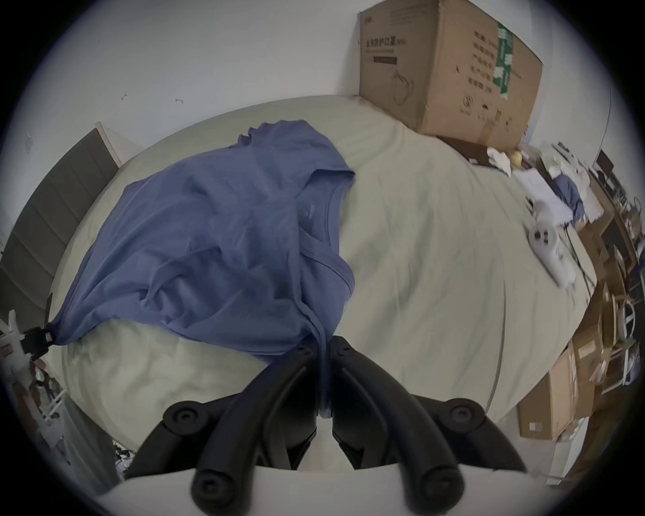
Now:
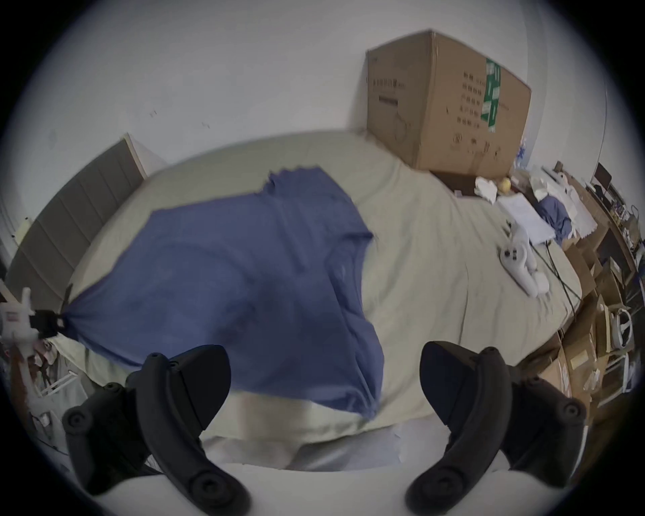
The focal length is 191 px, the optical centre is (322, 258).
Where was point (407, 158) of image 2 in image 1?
[411, 121]
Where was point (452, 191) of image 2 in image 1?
[466, 159]
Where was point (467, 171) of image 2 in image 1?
[476, 140]
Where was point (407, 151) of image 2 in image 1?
[411, 113]
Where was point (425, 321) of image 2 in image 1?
[461, 330]
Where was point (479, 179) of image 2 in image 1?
[491, 150]
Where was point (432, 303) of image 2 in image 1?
[469, 302]
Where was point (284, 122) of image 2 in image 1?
[266, 90]
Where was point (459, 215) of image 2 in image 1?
[479, 185]
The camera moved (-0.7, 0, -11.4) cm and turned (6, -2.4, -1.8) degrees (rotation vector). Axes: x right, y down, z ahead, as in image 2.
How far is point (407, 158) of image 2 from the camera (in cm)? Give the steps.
Same point in image 1: (411, 121)
Lens distortion: too large to triangulate
Depth by eye ≈ 57.9 cm
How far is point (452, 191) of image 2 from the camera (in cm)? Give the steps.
Same point in image 1: (466, 159)
Lens distortion: too large to triangulate
Depth by eye ≈ 47.9 cm
